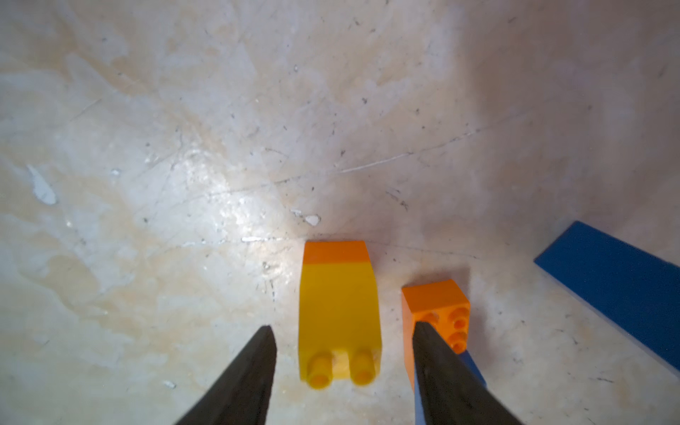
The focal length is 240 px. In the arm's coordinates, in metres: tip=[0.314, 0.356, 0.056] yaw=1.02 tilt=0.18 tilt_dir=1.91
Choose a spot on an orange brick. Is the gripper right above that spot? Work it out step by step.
Orange brick: pixel (434, 298)
Going straight down, the gripper lands at: (343, 344)
Gap right in the image ≈ 0.054 m
Gap up in the image ≈ -0.006 m (measured in the arm's xy plane; from this camera angle, the point appears above the landing spot)
Image right, in the arm's axes = (cos(yaw), sin(yaw)) = (cos(1.02), sin(1.02)) = (0.523, 0.852)
Image up, in the arm's axes = (-sin(yaw), cos(yaw)) = (-0.852, 0.523)
Move = gap right × image right + gap up × image up = 0.054 × (0.523, 0.852) + (-0.006) × (-0.852, 0.523) = (0.033, 0.043) m
Target = tip + move = (0.314, 0.356) + (0.033, 0.043) = (0.347, 0.399) m
Distance to move = √(0.033² + 0.043²) = 0.054 m
Lined up (within 0.02 m)? 0.054 ≥ 0.02, so no
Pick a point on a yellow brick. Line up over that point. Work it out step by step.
Yellow brick: pixel (339, 309)
Going straight down, the gripper lands at: (343, 344)
Gap right in the image ≈ -0.001 m
Gap up in the image ≈ 0.013 m
Image right, in the arm's axes = (cos(yaw), sin(yaw)) = (cos(1.02), sin(1.02)) = (0.523, 0.852)
Image up, in the arm's axes = (-sin(yaw), cos(yaw)) = (-0.852, 0.523)
Move = gap right × image right + gap up × image up = -0.001 × (0.523, 0.852) + 0.013 × (-0.852, 0.523) = (-0.012, 0.006) m
Target = tip + move = (0.314, 0.356) + (-0.012, 0.006) = (0.302, 0.362) m
Distance to move = √((-0.012)² + 0.006²) = 0.013 m
Lined up to begin with (within 0.02 m)? 0.013 < 0.02, so yes
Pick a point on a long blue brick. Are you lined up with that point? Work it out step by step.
Long blue brick: pixel (606, 280)
Going straight down, the gripper lands at: (343, 344)
Gap right in the image ≈ 0.125 m
Gap up in the image ≈ 0.014 m
Image right, in the arm's axes = (cos(yaw), sin(yaw)) = (cos(1.02), sin(1.02)) = (0.523, 0.852)
Image up, in the arm's axes = (-sin(yaw), cos(yaw)) = (-0.852, 0.523)
Move = gap right × image right + gap up × image up = 0.125 × (0.523, 0.852) + 0.014 × (-0.852, 0.523) = (0.053, 0.114) m
Target = tip + move = (0.314, 0.356) + (0.053, 0.114) = (0.367, 0.470) m
Distance to move = √(0.053² + 0.114²) = 0.126 m
Lined up (within 0.02 m)? 0.126 ≥ 0.02, so no
